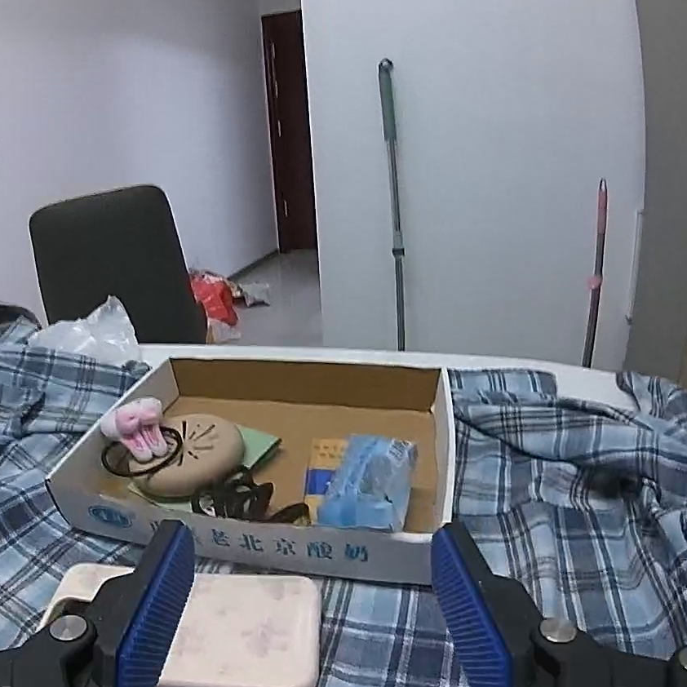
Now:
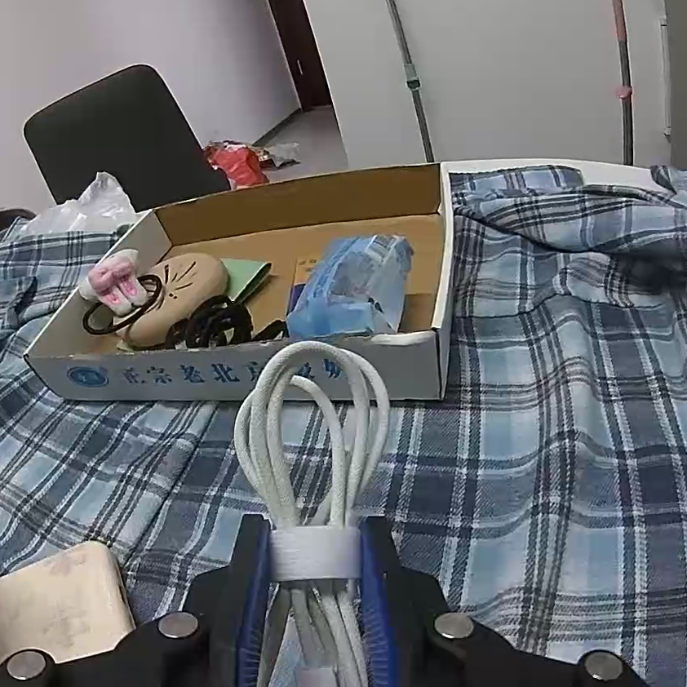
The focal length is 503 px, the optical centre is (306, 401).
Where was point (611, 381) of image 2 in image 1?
[571, 575]
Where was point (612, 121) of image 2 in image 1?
[578, 308]
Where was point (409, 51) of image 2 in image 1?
[401, 219]
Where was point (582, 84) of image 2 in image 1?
[555, 268]
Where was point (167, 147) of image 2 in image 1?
[164, 276]
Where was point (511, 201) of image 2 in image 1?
[496, 409]
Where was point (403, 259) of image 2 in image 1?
[412, 461]
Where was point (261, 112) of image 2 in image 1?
[241, 246]
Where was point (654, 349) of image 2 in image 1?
[607, 548]
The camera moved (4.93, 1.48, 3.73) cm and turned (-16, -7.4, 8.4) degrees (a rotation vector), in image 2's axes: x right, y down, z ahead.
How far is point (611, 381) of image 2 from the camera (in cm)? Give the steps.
Same point in image 1: (571, 575)
Lens distortion: too large to triangulate
Depth ≈ 19.7 cm
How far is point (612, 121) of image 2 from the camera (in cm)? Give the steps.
Same point in image 1: (578, 308)
Lens distortion: too large to triangulate
Depth ≈ 97.6 cm
